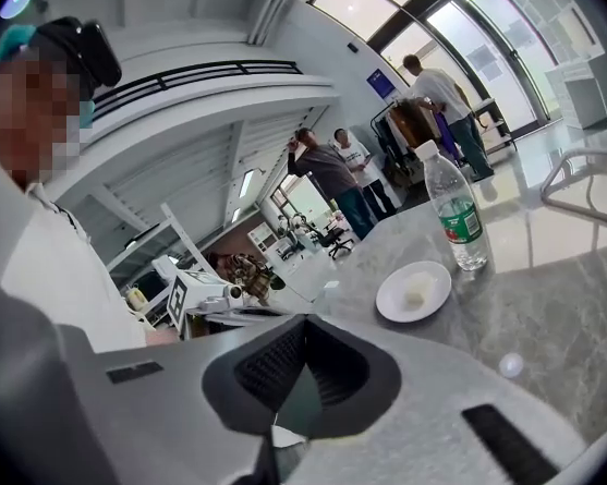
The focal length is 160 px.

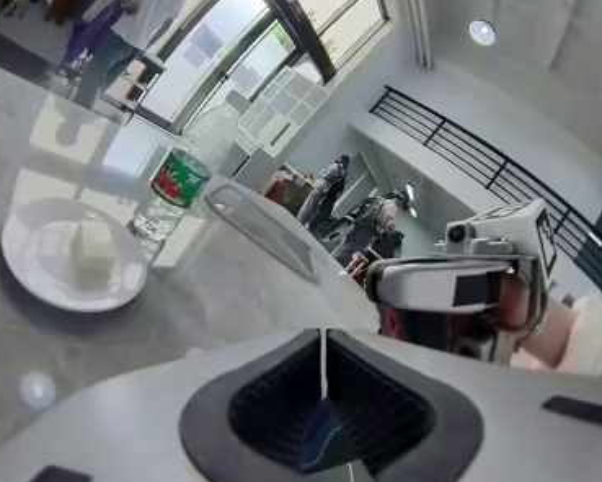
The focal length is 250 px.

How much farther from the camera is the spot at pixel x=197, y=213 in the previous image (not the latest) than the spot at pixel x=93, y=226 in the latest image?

3.72 m

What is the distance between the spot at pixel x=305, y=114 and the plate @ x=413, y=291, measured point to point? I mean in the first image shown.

4.14 m

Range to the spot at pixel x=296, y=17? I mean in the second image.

2.94 m

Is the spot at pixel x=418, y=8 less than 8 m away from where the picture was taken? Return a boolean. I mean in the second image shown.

true

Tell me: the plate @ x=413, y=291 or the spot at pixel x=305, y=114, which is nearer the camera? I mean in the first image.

the plate @ x=413, y=291

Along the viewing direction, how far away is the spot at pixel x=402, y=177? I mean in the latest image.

6.17 m

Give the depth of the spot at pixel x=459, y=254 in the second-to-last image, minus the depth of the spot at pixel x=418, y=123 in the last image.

-4.51 m

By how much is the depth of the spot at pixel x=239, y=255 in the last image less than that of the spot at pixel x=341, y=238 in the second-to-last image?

3.54 m

